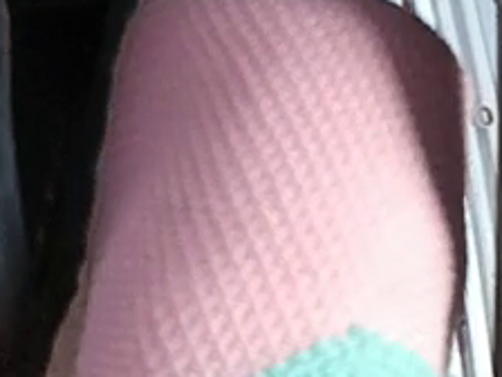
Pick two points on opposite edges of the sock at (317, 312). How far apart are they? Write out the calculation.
Physical size ≈ 3.5 cm
Opposite edges: (88, 294), (450, 323)
Size in the image = √((450 - 88)² + (323 - 294)²) = 363 px
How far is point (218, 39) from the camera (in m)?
0.078
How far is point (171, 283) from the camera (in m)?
0.063
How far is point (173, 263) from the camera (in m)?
0.064
